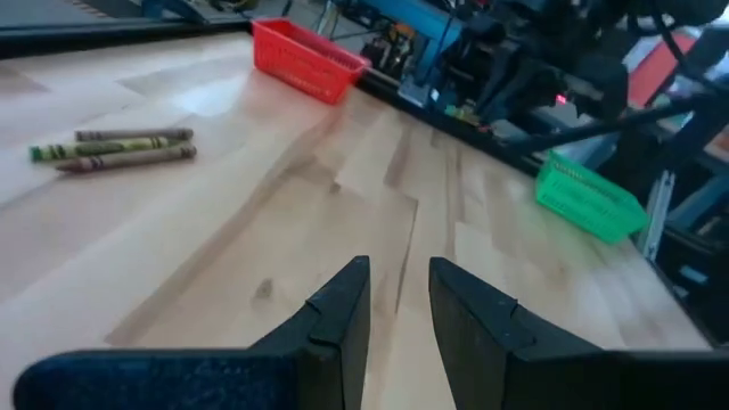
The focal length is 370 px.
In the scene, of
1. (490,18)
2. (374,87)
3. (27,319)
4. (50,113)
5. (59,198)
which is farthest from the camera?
(374,87)

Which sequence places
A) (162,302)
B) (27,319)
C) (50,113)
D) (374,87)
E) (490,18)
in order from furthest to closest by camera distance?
(374,87) → (490,18) → (50,113) → (162,302) → (27,319)

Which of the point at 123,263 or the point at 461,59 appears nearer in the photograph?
the point at 123,263

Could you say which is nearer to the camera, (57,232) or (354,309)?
(354,309)

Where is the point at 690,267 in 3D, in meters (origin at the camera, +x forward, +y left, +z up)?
(0.640, -0.567, -0.103)

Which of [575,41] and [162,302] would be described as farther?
[575,41]

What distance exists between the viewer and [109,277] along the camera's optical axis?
18.7 centimetres

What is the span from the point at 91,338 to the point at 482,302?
0.173 metres

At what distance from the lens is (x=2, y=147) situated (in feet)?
0.730

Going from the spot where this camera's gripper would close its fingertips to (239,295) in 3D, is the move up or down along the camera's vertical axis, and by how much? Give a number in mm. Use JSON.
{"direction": "down", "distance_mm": 31}

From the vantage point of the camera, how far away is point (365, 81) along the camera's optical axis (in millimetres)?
625

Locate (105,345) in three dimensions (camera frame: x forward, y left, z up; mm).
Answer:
(161, 116, -61)

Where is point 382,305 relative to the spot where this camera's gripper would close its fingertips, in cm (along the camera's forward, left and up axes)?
(14.1, 0.0, -4.7)

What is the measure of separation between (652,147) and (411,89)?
1.324ft

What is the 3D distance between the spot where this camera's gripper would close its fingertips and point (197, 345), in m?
0.125

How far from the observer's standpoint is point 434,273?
0.097m

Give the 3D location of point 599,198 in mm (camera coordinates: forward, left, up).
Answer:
(504, -320, 13)

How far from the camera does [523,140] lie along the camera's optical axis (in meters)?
0.621

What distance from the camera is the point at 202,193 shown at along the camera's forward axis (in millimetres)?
264

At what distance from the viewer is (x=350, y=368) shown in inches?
2.55

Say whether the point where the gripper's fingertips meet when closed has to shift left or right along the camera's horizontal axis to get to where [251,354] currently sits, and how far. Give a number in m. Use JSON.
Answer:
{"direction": "left", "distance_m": 0.021}

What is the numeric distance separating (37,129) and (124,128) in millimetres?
52

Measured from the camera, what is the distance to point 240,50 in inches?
20.73

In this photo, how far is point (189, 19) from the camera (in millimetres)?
490

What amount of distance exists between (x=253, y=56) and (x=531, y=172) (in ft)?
1.561

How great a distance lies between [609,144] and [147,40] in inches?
27.62

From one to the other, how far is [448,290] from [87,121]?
0.306m
